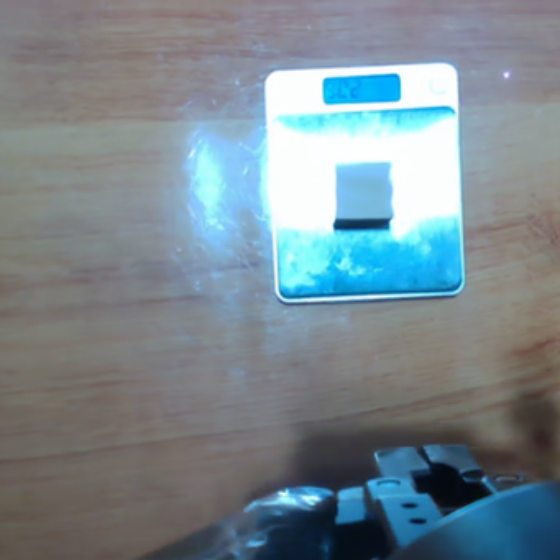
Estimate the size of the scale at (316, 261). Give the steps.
Real span ≈ 12.8 cm
Edges: (357, 68), (368, 299)
Span in the image = √((368 − 357)² + (299 − 68)²) = 231 px
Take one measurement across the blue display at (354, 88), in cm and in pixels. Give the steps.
Real span ≈ 4.3 cm
Edges: (322, 90), (401, 87)
Span in the image = √((401 − 322)² + (90 − 87)²) = 79 px
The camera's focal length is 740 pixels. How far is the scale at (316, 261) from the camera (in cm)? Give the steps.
Distance = focal length × real span ÷ span in the image = 740 × 12.8 ÷ 231 = 41.0 cm
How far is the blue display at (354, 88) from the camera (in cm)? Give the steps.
Distance = focal length × real span ÷ span in the image = 740 × 4.3 ÷ 79 = 40.3 cm
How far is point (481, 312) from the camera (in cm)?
42.2
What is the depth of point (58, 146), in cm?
42.2
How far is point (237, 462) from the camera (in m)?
0.423
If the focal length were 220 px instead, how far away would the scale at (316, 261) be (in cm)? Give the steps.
Distance = focal length × real span ÷ span in the image = 220 × 12.8 ÷ 231 = 12.2 cm
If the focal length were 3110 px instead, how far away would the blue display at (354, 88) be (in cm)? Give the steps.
Distance = focal length × real span ÷ span in the image = 3110 × 4.3 ÷ 79 = 169.3 cm
